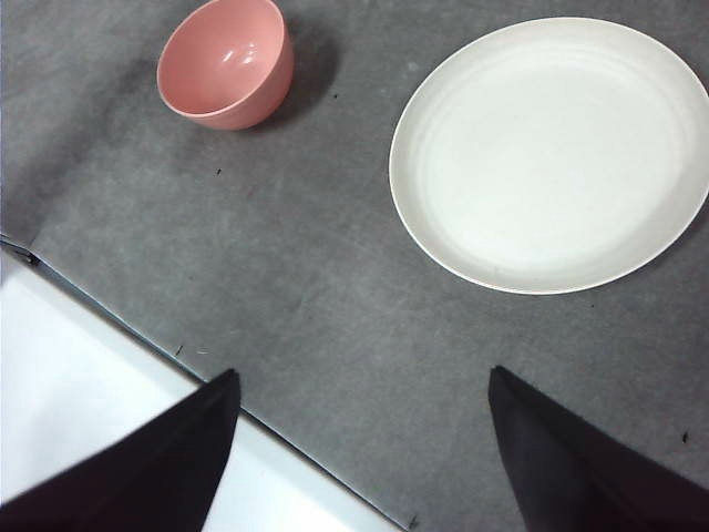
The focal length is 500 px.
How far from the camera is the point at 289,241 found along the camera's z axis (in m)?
0.41

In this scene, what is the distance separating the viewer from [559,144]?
35.2cm

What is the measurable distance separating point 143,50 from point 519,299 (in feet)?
1.59

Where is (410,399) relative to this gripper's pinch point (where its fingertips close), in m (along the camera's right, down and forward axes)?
(0.031, 0.061, 0.213)

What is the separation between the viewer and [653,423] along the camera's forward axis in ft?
0.94

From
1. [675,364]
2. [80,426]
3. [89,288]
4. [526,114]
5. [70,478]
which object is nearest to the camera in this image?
[70,478]

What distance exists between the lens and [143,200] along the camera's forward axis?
0.48 m

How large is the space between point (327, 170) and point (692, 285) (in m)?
0.27

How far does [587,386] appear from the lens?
0.30 meters

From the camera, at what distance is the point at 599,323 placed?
0.31m

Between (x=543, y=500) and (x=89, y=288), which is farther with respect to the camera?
(x=89, y=288)

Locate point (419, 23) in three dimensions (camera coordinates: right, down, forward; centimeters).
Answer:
(4.8, -20.7, 43.2)

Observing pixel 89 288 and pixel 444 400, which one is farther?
pixel 89 288

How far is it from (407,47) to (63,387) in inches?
16.53

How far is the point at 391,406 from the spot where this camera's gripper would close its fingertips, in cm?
22.7

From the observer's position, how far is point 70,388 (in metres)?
0.44

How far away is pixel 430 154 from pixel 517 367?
0.17 metres

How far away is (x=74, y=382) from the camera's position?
1.432ft

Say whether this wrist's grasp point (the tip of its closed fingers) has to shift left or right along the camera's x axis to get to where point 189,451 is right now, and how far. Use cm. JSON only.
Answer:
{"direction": "left", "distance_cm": 3.3}

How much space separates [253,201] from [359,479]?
24.2 cm

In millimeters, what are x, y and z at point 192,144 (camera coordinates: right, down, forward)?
(-164, -115, 482)

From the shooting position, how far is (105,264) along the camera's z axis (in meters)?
0.47

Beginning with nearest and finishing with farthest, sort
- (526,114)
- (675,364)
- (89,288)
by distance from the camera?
(675,364) < (526,114) < (89,288)

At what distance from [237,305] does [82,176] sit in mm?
252

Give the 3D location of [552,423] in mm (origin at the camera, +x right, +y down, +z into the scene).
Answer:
(35, 29, 92)

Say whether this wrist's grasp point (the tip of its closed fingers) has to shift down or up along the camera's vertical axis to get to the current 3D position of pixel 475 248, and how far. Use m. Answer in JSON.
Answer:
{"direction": "up", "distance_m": 0.041}

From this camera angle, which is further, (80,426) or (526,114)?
(80,426)
